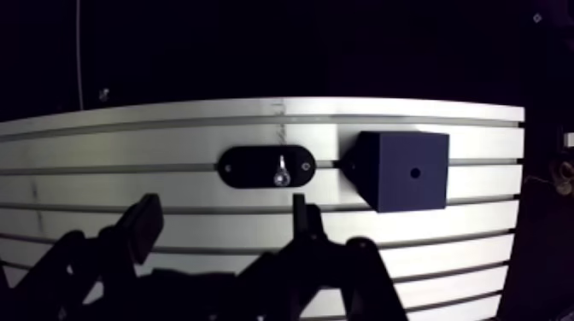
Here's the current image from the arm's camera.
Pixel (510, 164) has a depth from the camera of 14 inches.
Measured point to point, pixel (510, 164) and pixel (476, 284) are 7 inches apart.
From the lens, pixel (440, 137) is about 11 inches away.
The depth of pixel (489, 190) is 14 inches.
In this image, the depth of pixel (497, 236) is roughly 15 inches.
